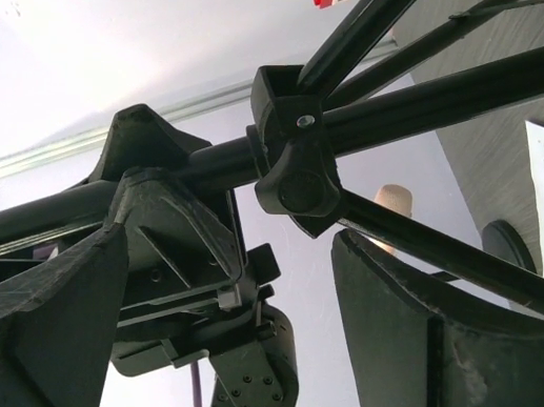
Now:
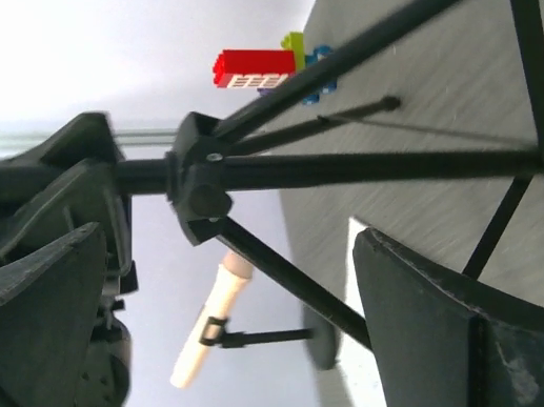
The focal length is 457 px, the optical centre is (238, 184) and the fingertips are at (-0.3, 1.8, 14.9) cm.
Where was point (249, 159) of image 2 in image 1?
[353, 109]
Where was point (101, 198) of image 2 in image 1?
[168, 207]
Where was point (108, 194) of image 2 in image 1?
[172, 201]
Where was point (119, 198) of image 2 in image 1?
[195, 200]
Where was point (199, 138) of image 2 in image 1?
[275, 102]
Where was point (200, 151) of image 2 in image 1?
[283, 118]
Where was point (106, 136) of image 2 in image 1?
[156, 131]
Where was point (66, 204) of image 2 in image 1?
[133, 222]
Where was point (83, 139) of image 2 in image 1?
[130, 143]
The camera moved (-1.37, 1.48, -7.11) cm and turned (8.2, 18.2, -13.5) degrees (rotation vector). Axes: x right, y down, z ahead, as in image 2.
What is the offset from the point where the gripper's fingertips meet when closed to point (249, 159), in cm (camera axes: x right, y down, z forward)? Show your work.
In image 1: (353, 109)
Lens distortion: small
With the camera's turn undone = (353, 109) rotated by (-8.2, -18.2, 13.5) degrees = (212, 187)
Shift in x = 212 - 249 = -37 px
Pixels from centre = 212 - 238 = -26 px
Depth = (focal length * move right - pixels from centre * move ahead) / shift = (457 * (-1.37) - (-26) * (-7.11)) / (-37) = (-626.09 - 184.86) / (-37) = -810.95 / (-37) = 21.9 cm
Right of the camera = (x - centre x) * depth / focal length = (249 - 238) * 21.9 / 457 = 0.5 cm
Down from the camera = (y - centre y) * depth / focal length = (159 - 184) * 21.9 / 457 = -1.2 cm
Offset = (right, down, depth) - fingertips = (0.5, -1.2, 21.9) - (-0.3, 1.8, 14.9) = (0.8, -3.0, 7.0) cm
Between the fingers? no
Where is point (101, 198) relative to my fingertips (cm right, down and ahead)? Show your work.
In image 1: (168, 207)
Lens distortion: small
With the camera's turn undone = (168, 207) rotated by (-8.2, -18.2, 13.5) degrees = (-8, 242)
Shift in x = -8 - 101 = -109 px
Pixels from centre = -8 - 238 = -246 px
Depth = (focal length * move right - pixels from centre * move ahead) / shift = (457 * (-1.37) - (-246) * (-7.11)) / (-109) = (-626.09 - 1749.06) / (-109) = -2375.15 / (-109) = 21.8 cm
Right of the camera = (x - centre x) * depth / focal length = (101 - 238) * 21.8 / 457 = -6.5 cm
Down from the camera = (y - centre y) * depth / focal length = (198 - 184) * 21.8 / 457 = 0.7 cm
Offset = (right, down, depth) - fingertips = (-6.5, 0.7, 21.8) - (-0.3, 1.8, 14.9) = (-6.2, -1.1, 6.9) cm
Between the fingers? no
